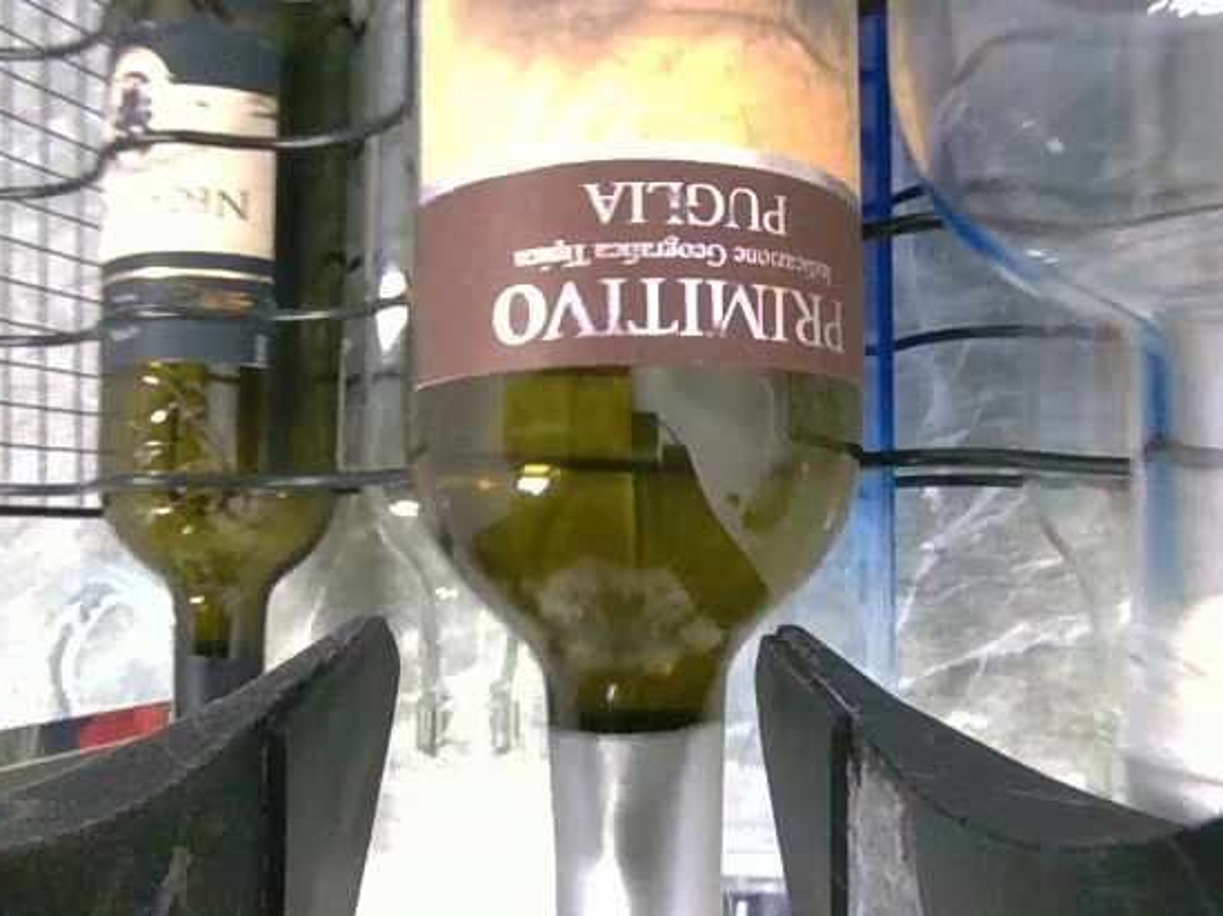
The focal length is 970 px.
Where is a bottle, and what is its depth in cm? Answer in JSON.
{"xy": [639, 254], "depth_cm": 12.4}
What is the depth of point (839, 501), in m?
0.146
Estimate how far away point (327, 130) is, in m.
0.306
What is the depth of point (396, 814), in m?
0.346
